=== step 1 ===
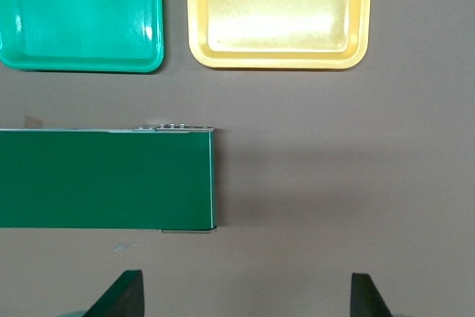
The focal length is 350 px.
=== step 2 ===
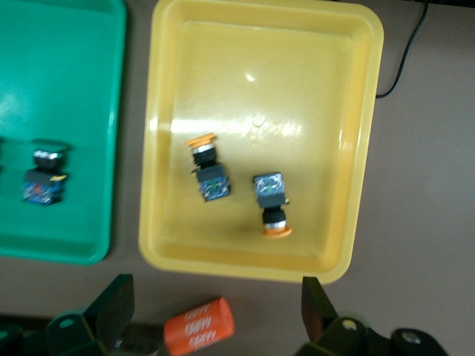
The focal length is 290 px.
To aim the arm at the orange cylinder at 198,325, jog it 3.8 centimeters left and 14.7 centimeters down.
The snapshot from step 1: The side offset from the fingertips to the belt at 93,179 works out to 25.1 centimeters left.
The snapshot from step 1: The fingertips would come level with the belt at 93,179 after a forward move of 35.6 centimeters.
